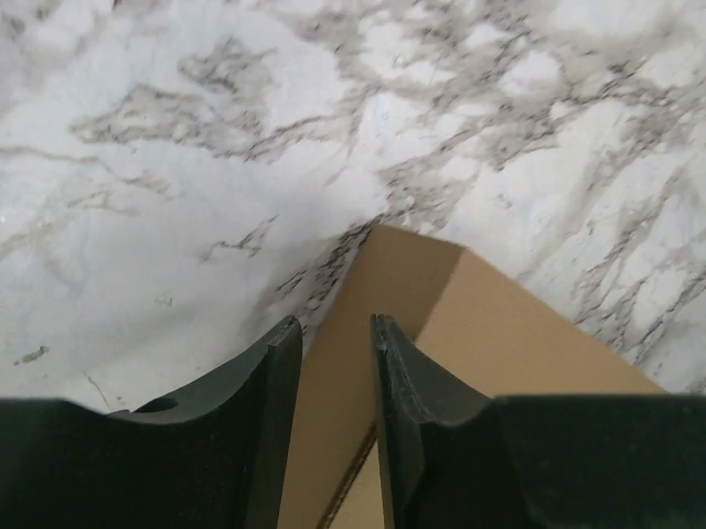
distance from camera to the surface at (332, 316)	0.195 meters.
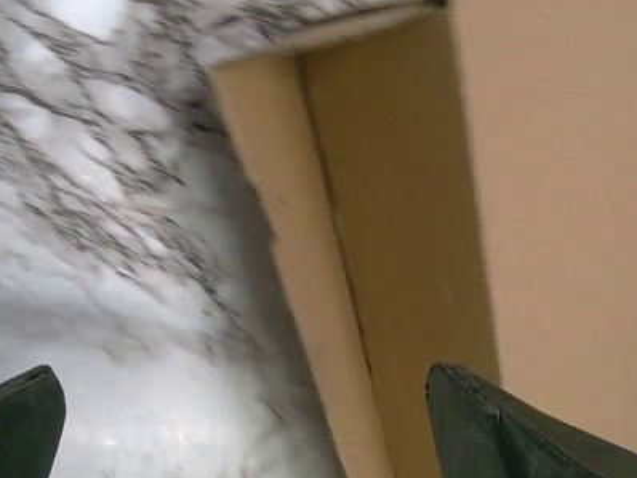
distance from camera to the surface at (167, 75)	0.186 meters.
